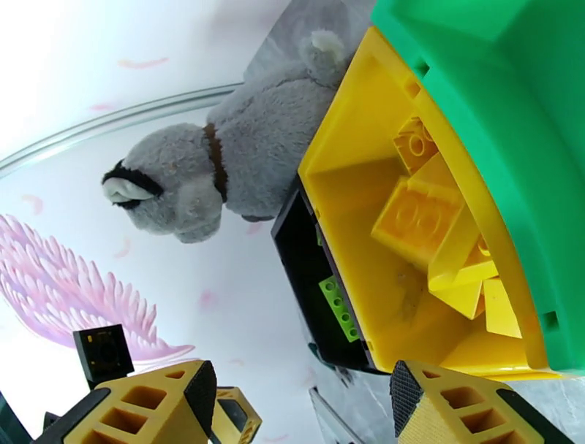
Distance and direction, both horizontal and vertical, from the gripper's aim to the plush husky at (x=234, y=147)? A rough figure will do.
0.06 m left and 0.03 m up

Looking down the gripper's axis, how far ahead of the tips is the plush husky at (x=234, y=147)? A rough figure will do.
Roughly 0.19 m

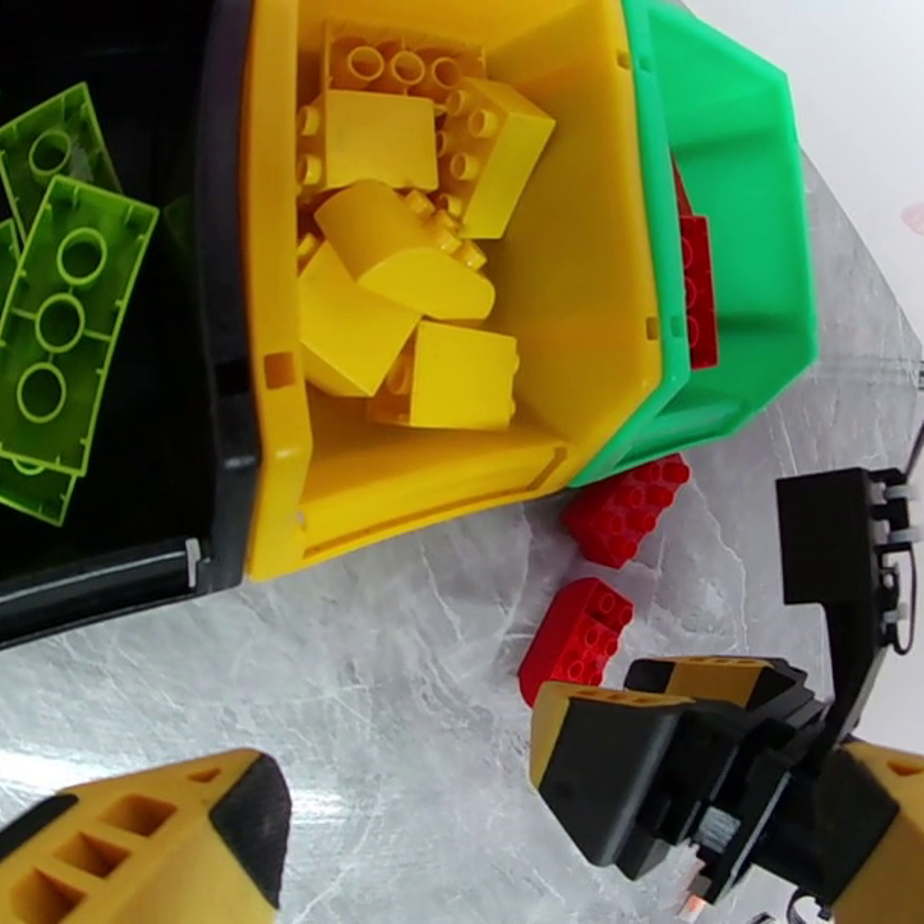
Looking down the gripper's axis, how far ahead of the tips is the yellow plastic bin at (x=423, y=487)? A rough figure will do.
Roughly 0.10 m

